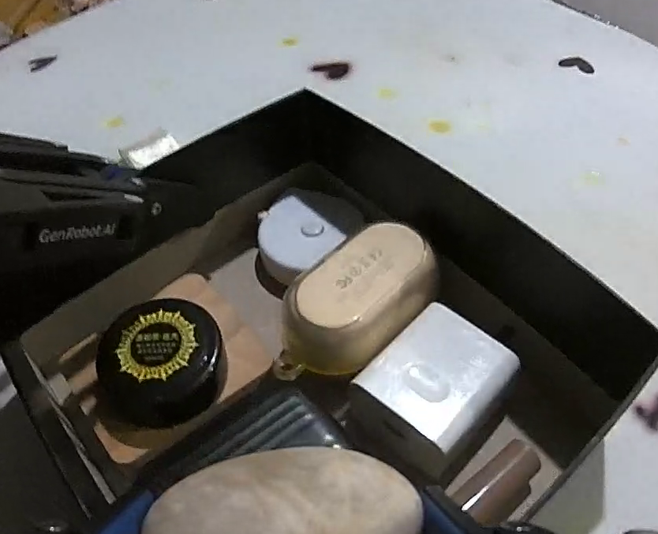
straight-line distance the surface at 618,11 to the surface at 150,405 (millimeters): 1148
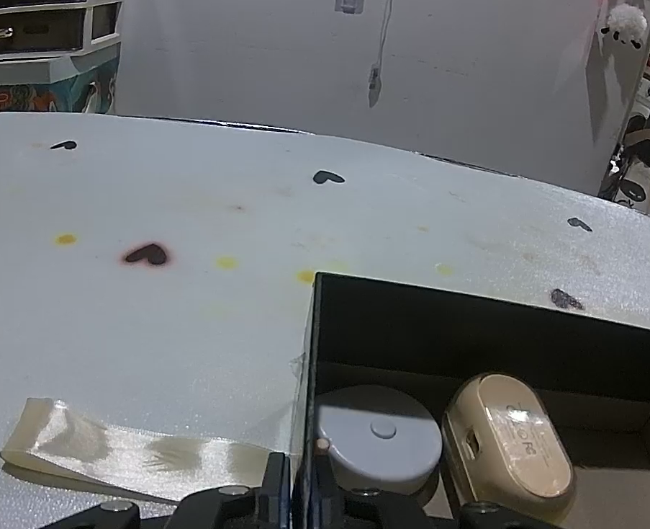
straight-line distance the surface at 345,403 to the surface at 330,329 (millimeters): 32
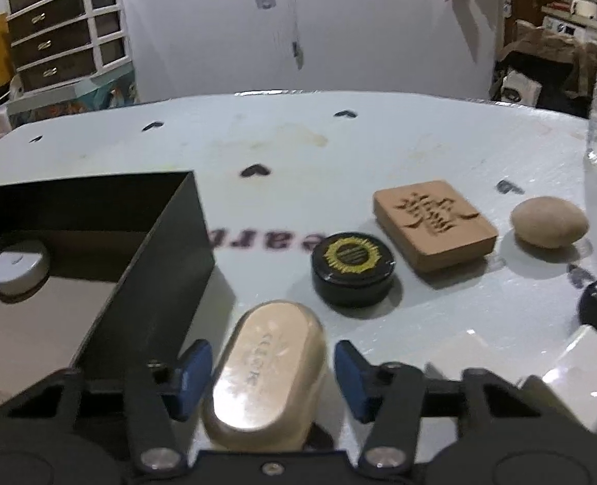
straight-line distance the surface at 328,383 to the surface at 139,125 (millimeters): 459
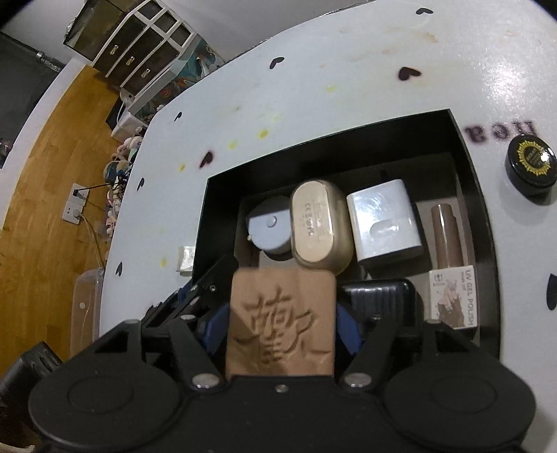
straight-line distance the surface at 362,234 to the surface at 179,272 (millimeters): 240
